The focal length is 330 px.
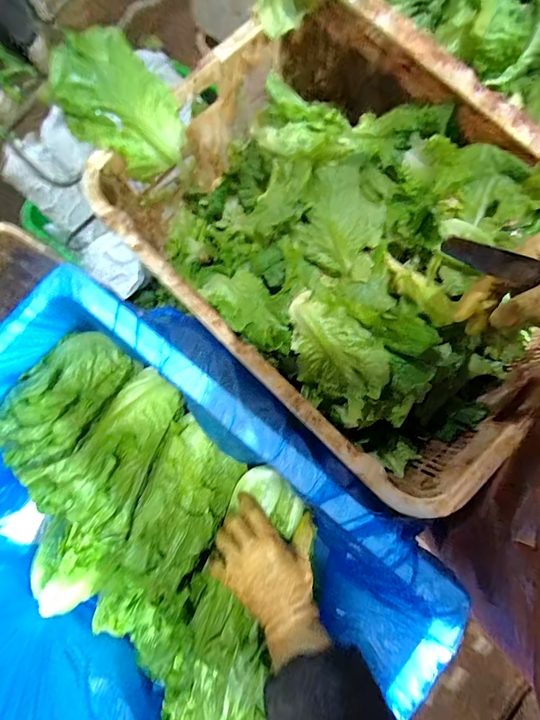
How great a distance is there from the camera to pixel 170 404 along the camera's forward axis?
1.446ft

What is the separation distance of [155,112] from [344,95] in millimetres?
349

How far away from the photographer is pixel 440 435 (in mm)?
534

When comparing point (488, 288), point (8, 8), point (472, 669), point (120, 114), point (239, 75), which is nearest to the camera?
point (488, 288)

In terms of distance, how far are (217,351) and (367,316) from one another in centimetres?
19.2

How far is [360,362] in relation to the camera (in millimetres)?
447

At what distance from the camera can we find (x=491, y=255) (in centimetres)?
26.2

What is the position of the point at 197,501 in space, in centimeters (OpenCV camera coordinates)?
(-9.2, 18.1, 42.4)

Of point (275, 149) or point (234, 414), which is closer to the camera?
point (234, 414)

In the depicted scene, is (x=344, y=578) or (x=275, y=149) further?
(x=275, y=149)

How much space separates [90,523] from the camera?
0.397 metres

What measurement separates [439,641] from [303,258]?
473mm

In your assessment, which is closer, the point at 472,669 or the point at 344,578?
the point at 344,578

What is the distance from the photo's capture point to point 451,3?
560mm

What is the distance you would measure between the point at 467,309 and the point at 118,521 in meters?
0.455

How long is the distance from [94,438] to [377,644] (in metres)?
0.386

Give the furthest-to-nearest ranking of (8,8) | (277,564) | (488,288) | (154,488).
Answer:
1. (8,8)
2. (154,488)
3. (277,564)
4. (488,288)

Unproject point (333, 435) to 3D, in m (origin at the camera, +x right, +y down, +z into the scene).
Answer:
(0.079, 0.094, 0.412)

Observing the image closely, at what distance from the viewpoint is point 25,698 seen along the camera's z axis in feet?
1.266

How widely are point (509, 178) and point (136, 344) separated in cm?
52.0

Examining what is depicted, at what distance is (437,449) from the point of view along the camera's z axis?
508 mm

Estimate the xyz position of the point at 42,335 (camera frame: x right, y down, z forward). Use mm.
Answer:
(-286, -30, 417)

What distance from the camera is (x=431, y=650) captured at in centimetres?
32.9
